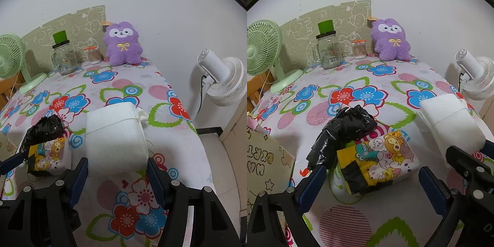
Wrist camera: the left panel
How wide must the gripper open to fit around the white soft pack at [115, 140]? 6.9cm.
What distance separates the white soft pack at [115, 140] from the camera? 12.0cm.
